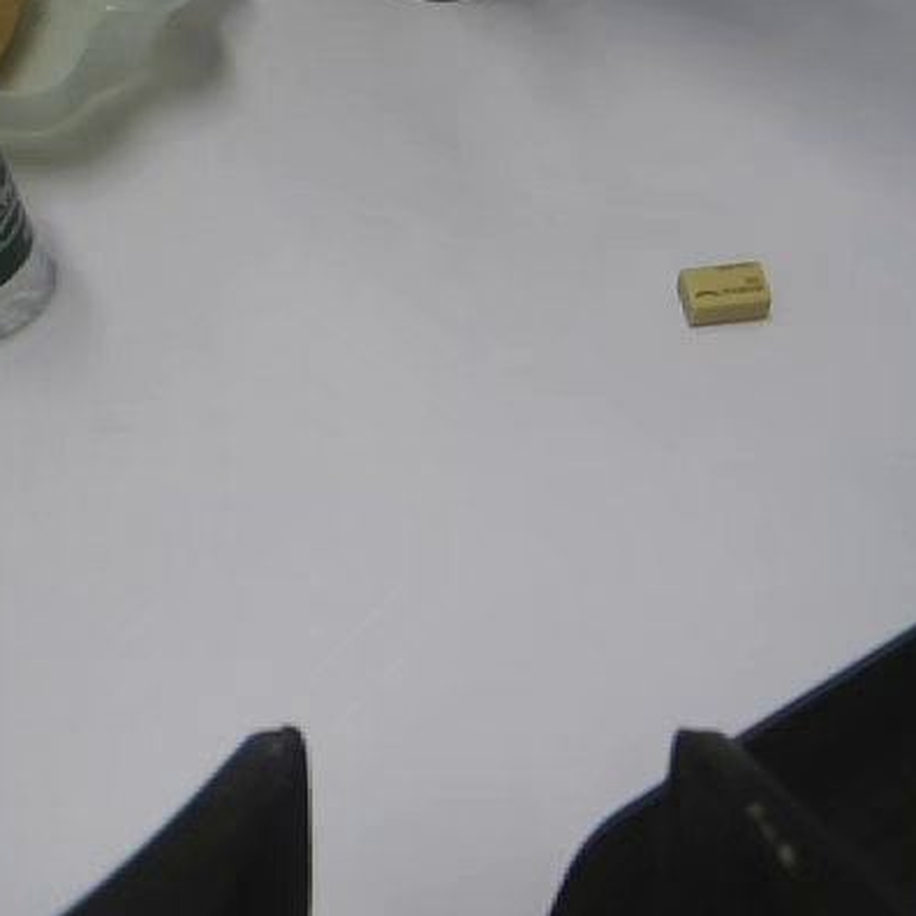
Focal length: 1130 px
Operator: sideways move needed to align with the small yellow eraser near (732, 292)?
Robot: 10.1 cm to the right
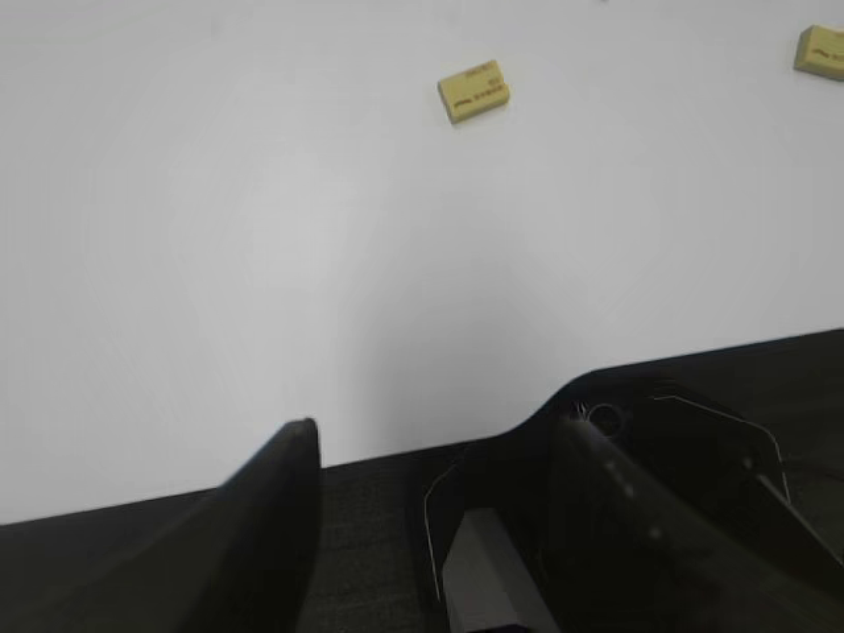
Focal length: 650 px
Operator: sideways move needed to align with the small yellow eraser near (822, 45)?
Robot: 20.5 cm to the right
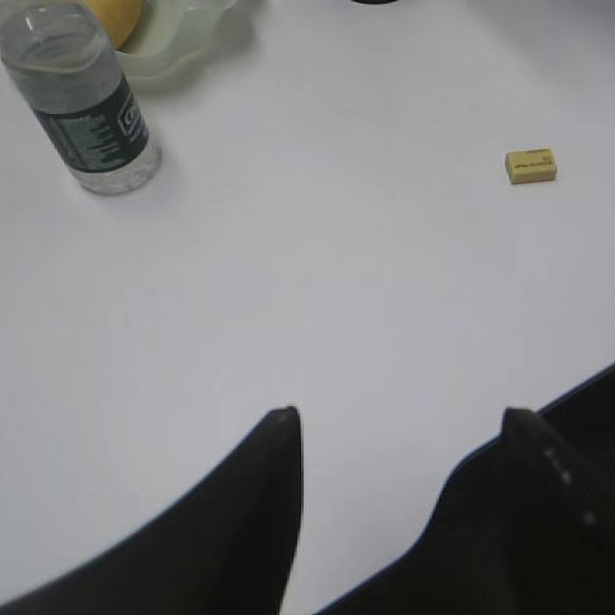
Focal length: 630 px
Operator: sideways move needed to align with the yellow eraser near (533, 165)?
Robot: 9.9 cm to the right
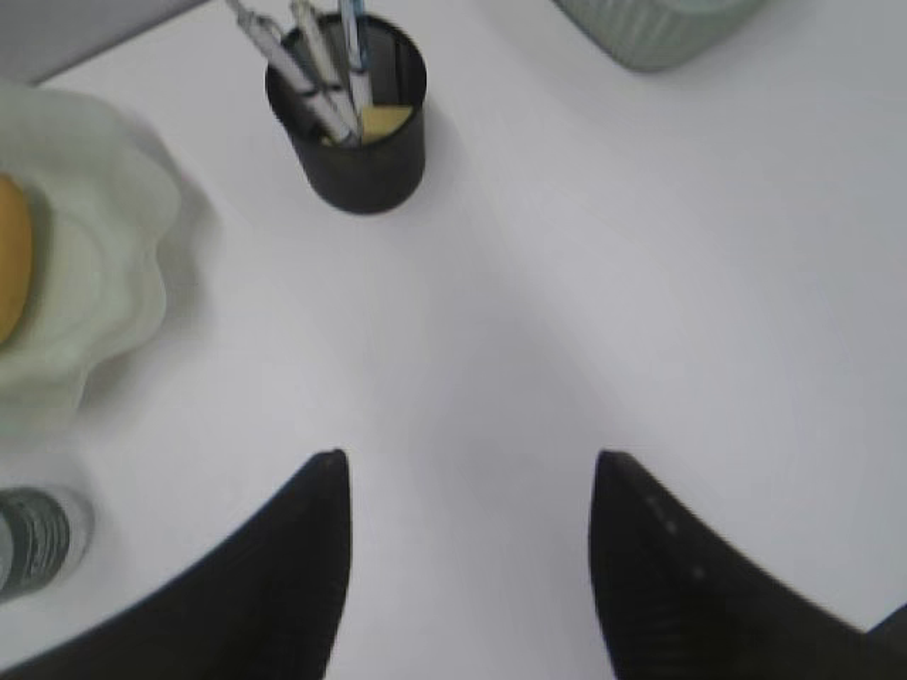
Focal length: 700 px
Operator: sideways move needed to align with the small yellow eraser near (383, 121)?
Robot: 4.4 cm to the left
